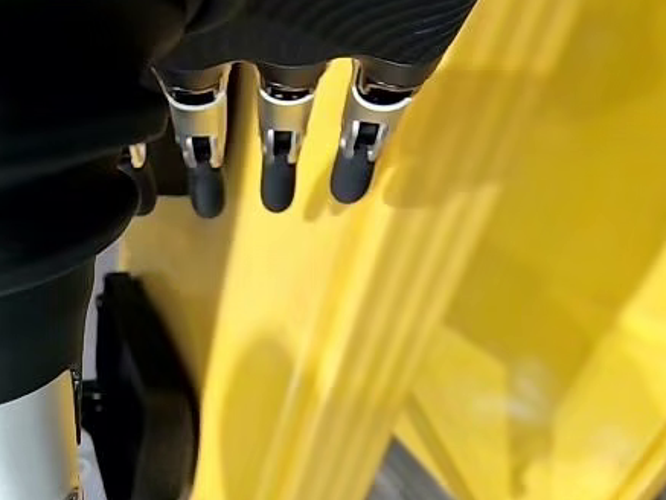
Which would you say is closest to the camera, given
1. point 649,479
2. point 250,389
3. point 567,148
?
point 250,389

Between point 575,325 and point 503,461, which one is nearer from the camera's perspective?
point 575,325

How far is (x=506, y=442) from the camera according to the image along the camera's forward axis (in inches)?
21.63

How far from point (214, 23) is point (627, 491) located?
0.527m

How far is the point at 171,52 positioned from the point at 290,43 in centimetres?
2.2

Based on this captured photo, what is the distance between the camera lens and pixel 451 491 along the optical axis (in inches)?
24.06

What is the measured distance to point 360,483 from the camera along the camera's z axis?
219 mm

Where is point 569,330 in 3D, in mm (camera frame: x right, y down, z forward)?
(220, 78, 496)

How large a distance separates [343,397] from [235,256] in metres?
0.097

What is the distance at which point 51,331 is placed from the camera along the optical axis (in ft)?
0.202

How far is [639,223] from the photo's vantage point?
0.452 meters

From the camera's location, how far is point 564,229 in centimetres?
50.2

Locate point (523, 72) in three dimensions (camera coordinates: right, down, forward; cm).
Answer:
(5.4, -5.1, 15.6)

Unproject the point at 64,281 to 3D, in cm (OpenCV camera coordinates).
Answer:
(-3.5, 0.4, 5.9)

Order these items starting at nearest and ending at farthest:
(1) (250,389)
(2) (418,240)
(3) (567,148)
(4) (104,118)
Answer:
(4) (104,118) < (2) (418,240) < (1) (250,389) < (3) (567,148)

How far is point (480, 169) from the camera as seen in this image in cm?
16.6

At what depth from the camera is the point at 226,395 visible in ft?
0.847

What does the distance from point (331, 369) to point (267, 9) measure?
13.1cm

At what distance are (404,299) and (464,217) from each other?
34 millimetres

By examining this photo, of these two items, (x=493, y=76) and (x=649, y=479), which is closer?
(x=493, y=76)

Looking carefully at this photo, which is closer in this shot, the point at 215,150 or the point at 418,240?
the point at 215,150

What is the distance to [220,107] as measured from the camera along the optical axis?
132 millimetres

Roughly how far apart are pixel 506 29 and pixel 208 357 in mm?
222
